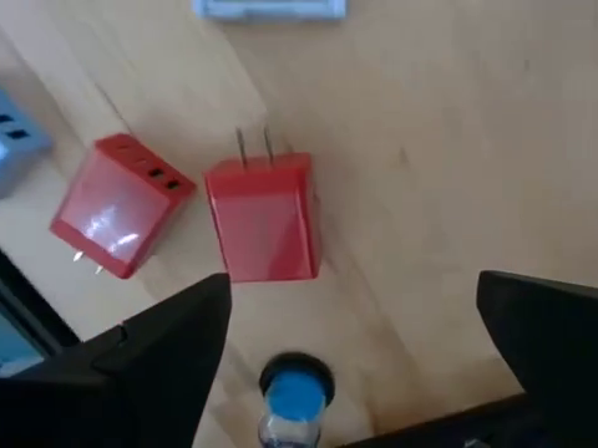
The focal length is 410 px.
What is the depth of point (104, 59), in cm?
18.8
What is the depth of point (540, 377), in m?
0.08
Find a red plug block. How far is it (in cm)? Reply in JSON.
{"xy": [130, 192], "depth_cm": 18.4}
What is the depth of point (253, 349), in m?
0.25
